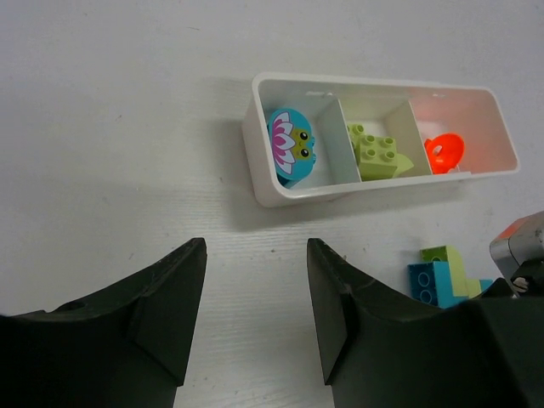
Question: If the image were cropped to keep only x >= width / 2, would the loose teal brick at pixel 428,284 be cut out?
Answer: no

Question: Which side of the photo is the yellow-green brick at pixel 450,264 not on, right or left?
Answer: left

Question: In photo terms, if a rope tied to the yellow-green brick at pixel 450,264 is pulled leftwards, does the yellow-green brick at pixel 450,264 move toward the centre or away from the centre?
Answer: toward the centre

